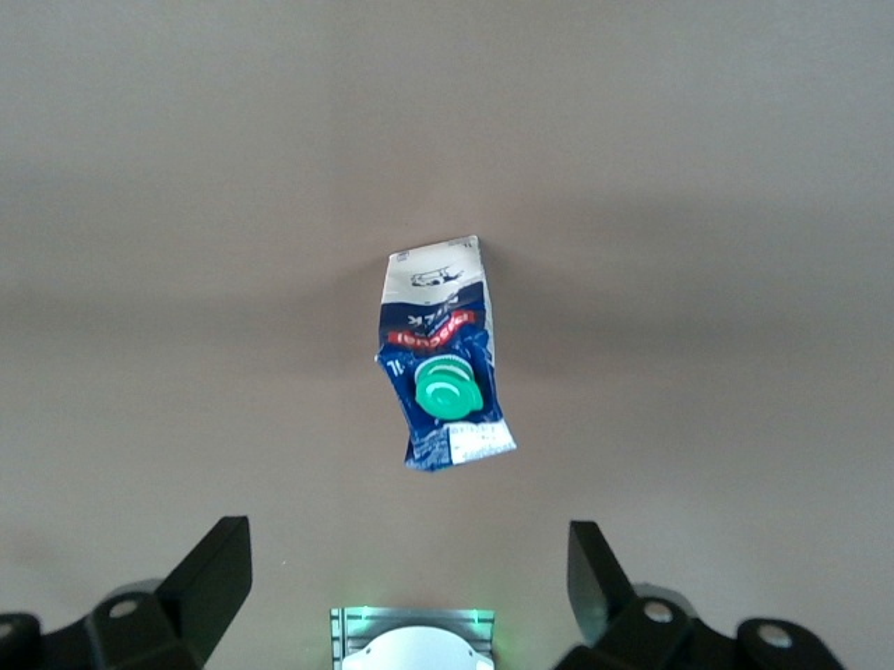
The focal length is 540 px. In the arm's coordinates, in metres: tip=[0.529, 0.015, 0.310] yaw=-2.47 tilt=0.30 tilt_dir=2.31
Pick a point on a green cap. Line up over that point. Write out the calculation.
Green cap: pixel (449, 394)
Where the gripper would land: (422, 341)
Error right in the image ≈ 0.014 m
Error up in the image ≈ -0.018 m
Image right, in the arm's axes = (cos(yaw), sin(yaw)) = (cos(-2.47), sin(-2.47)) = (-0.783, -0.622)
Image up, in the arm's axes = (-sin(yaw), cos(yaw)) = (0.622, -0.783)
Move = error right × image right + error up × image up = 0.014 × (-0.783, -0.622) + (-0.018) × (0.622, -0.783) = (-0.022, 0.005) m
Goal = tip + move = (0.529, 0.015) + (-0.022, 0.005) = (0.507, 0.020) m
Length of the move = √((-0.022)² + 0.005²) = 0.023 m
Lined up already (within 0.02 m)? 0.023 ≥ 0.02, so no
